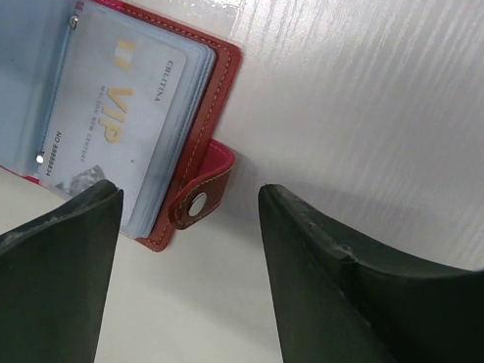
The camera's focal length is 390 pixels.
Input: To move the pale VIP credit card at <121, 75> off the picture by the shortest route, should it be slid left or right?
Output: left
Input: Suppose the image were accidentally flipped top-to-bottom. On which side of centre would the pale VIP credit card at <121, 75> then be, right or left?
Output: left
